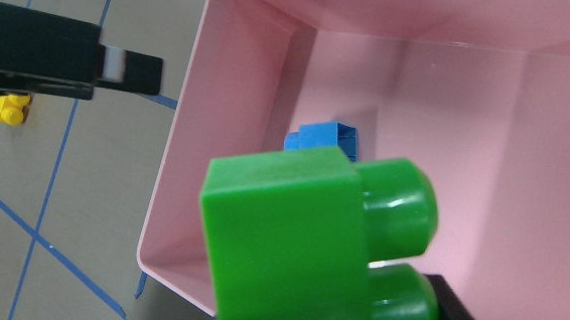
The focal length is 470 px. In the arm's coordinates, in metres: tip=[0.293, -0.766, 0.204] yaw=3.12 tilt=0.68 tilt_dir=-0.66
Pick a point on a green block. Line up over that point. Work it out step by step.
Green block: pixel (297, 221)
Where the gripper would land: (481, 278)
Offset right in the image: about 0.019 m, ignoring height (the point only appears left of the landing spot because of the viewpoint)
Offset up in the image: about 0.022 m
Image right, in the arm's axes = (cos(yaw), sin(yaw)) = (cos(3.12), sin(3.12)) = (-1.000, 0.022)
Image up, in the arm's axes = (-sin(yaw), cos(yaw)) = (-0.022, -1.000)
Move = offset right * image right + offset up * image up = 0.019 * (-1.000, 0.022) + 0.022 * (-0.022, -1.000) = (-0.019, -0.022) m
Target = tip + move = (0.293, -0.766) + (-0.019, -0.022) = (0.274, -0.788) m
Distance to move = sqrt((-0.019)^2 + (-0.022)^2) = 0.029 m
Lined up already (within 0.02 m)? 0.029 >= 0.02, so no
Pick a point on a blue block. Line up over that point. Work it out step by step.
Blue block: pixel (333, 133)
Where the gripper would land: (481, 278)
Offset right in the image: about -0.088 m
Offset up in the image: about 0.109 m
Image right, in the arm's axes = (cos(yaw), sin(yaw)) = (cos(3.12), sin(3.12)) = (-1.000, 0.022)
Image up, in the arm's axes = (-sin(yaw), cos(yaw)) = (-0.022, -1.000)
Move = offset right * image right + offset up * image up = -0.088 * (-1.000, 0.022) + 0.109 * (-0.022, -1.000) = (0.086, -0.111) m
Target = tip + move = (0.293, -0.766) + (0.086, -0.111) = (0.379, -0.877) m
Distance to move = sqrt(0.086^2 + (-0.111)^2) = 0.140 m
Lined up already (within 0.02 m)? 0.140 >= 0.02, so no
